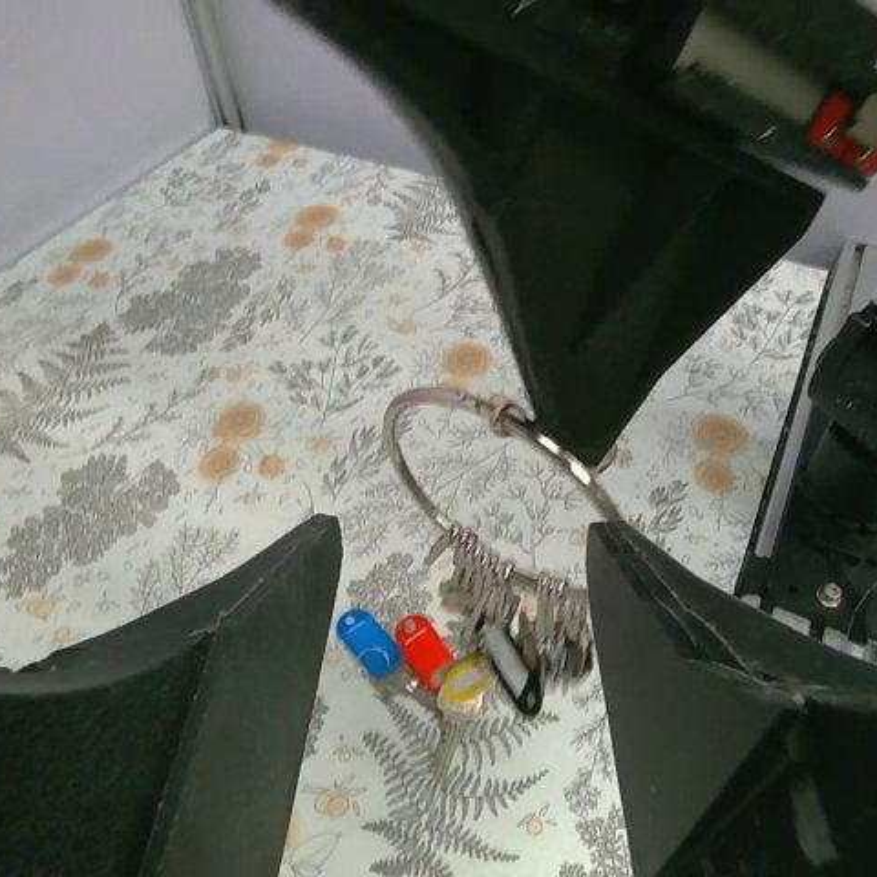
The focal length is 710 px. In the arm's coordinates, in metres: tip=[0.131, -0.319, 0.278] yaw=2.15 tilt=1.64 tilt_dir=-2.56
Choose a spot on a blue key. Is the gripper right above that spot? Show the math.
Blue key: pixel (357, 629)
Spot straight below the gripper: (472, 863)
Error right in the picture ≈ -0.068 m
Error up in the picture ≈ 0.121 m
Picture right, in the arm's axes = (cos(yaw), sin(yaw)) = (cos(2.15), sin(2.15)) = (-0.547, 0.837)
Picture up, in the arm's axes = (-sin(yaw), cos(yaw)) = (-0.837, -0.547)
Move = error right · picture right + error up · picture up = -0.068 · (-0.547, 0.837) + 0.121 · (-0.837, -0.547) = (-0.064, -0.123) m
Target = tip + move = (0.131, -0.319) + (-0.064, -0.123) = (0.067, -0.442) m
Distance to move = √((-0.064)² + (-0.123)²) = 0.139 m
Lined up (within 0.02 m)? 0.139 ≥ 0.02, so no
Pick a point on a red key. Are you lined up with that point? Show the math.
Red key: pixel (426, 653)
Spot straight below the gripper: (472, 863)
Error right in the picture ≈ -0.026 m
Error up in the picture ≈ 0.102 m
Picture right, in the arm's axes = (cos(yaw), sin(yaw)) = (cos(2.15), sin(2.15)) = (-0.547, 0.837)
Picture up, in the arm's axes = (-sin(yaw), cos(yaw)) = (-0.837, -0.547)
Move = error right · picture right + error up · picture up = -0.026 · (-0.547, 0.837) + 0.102 · (-0.837, -0.547) = (-0.071, -0.078) m
Target = tip + move = (0.131, -0.319) + (-0.071, -0.078) = (0.060, -0.397) m
Distance to move = √((-0.071)² + (-0.078)²) = 0.105 m
Lined up (within 0.02 m)? 0.105 ≥ 0.02, so no
